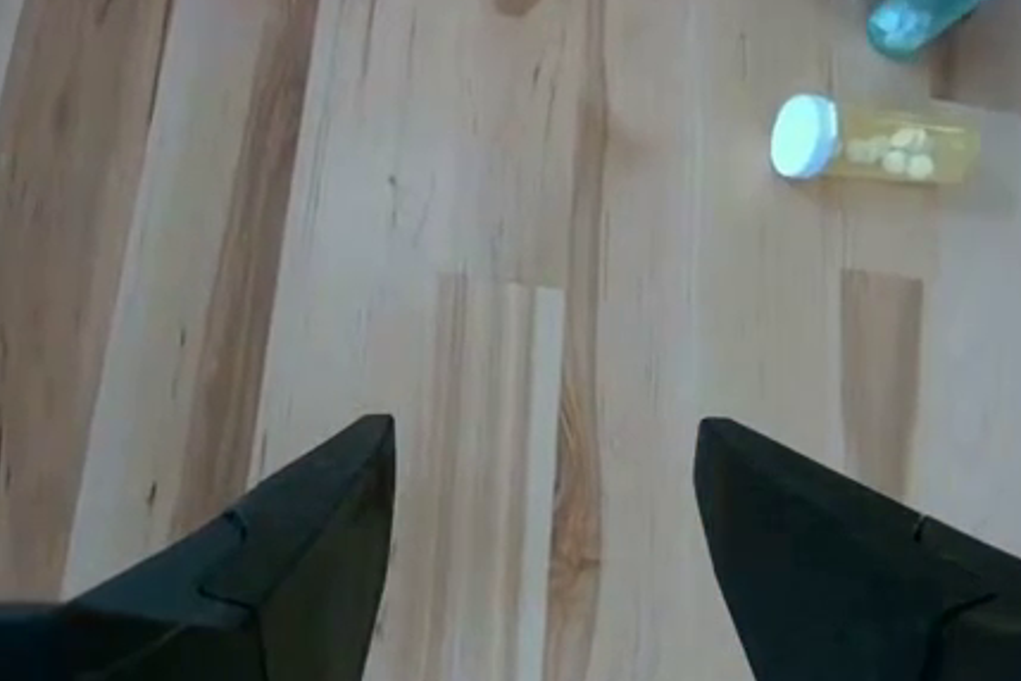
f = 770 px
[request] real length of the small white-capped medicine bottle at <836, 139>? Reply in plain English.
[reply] It's 0.071 m long.
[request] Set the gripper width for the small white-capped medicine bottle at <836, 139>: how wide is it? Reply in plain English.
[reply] Roughly 0.022 m.
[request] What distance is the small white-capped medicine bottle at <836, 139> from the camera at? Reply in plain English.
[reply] It's roughly 0.241 m from the lens.
